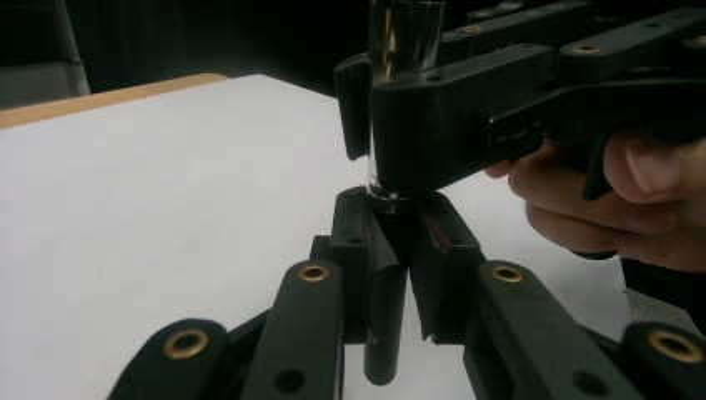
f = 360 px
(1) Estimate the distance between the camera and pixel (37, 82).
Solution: 1.336 metres
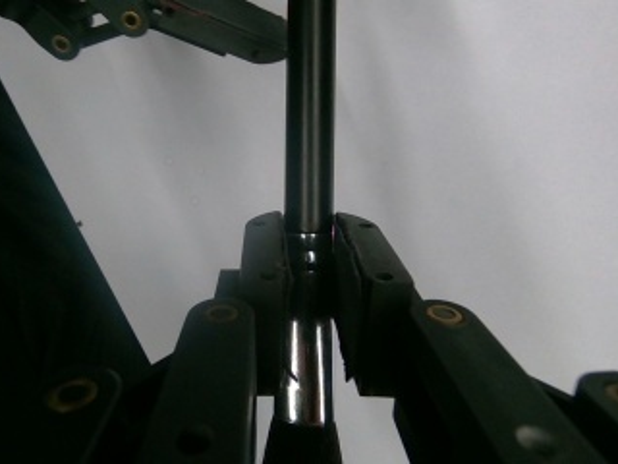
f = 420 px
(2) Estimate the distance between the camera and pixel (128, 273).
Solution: 0.199 metres
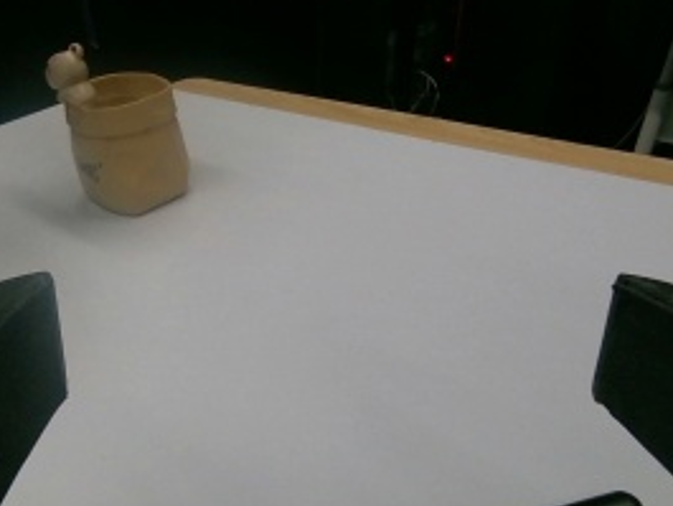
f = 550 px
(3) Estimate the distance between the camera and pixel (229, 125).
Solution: 0.503 metres
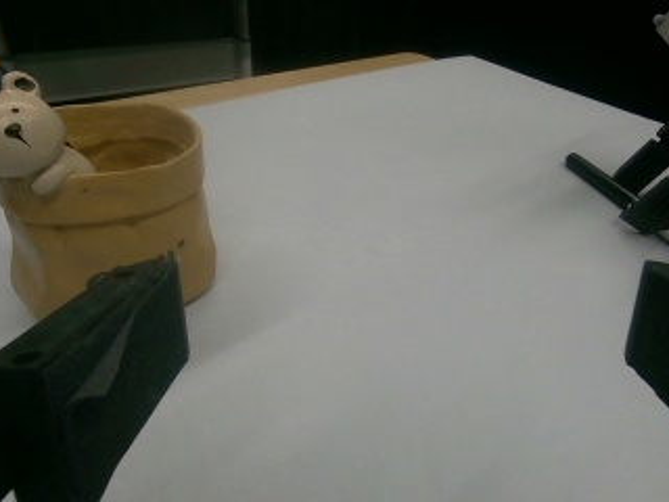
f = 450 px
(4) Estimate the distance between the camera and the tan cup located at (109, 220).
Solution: 0.169 metres
